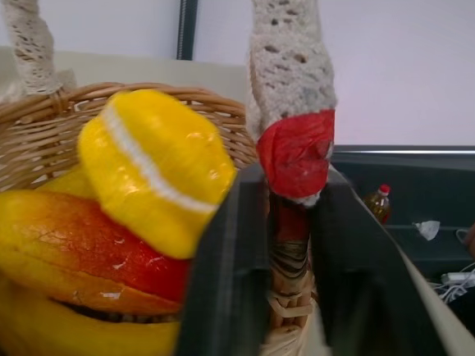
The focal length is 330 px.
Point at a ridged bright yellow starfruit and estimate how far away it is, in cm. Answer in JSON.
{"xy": [153, 167], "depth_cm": 14.9}
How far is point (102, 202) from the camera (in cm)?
15.1
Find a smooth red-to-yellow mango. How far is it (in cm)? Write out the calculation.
Pixel: (72, 245)
Endpoints: (74, 303), (99, 205)
Apparent size = √((99 - 74)² + (303 - 205)²) = 101 px
Actual size ≈ 4.5 cm
Depth = focal length · actual size / apparent size = 330 · 4.5 / 101 = 14.7 cm
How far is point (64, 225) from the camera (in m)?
0.150
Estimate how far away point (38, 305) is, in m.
0.145
